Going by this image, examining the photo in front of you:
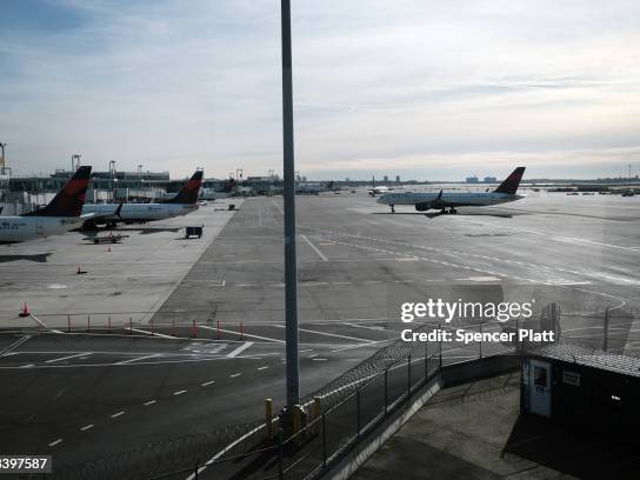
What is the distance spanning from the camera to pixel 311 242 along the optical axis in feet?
218

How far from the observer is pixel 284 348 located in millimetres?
24240

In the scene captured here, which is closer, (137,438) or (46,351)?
(137,438)

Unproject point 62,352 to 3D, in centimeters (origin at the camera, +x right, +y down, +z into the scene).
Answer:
(-1069, 468, 2404)

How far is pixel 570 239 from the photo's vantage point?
2589 inches

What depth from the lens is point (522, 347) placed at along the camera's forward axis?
2016cm

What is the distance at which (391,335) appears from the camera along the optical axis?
26.5 meters

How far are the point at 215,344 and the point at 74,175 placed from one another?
36824 mm

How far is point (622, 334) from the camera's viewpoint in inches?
988

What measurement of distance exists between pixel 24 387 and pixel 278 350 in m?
9.43

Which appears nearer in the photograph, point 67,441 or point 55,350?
point 67,441

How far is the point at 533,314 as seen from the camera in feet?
93.9

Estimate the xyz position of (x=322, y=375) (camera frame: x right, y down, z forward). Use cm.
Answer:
(11, 486, 2062)

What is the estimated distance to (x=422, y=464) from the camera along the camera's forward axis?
1318 cm

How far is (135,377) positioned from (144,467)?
25.6 feet

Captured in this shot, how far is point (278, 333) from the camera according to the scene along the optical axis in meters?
27.1

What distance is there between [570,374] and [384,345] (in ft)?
35.2

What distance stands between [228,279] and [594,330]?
25.7 m

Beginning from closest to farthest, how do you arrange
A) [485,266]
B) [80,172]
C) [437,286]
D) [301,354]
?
1. [301,354]
2. [437,286]
3. [485,266]
4. [80,172]

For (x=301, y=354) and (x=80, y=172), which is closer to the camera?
(x=301, y=354)

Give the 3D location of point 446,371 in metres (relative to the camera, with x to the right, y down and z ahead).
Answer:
(4.04, 4.19, 18.40)

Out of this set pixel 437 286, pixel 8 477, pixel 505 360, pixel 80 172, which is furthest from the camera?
pixel 80 172

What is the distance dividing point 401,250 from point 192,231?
97.5 ft
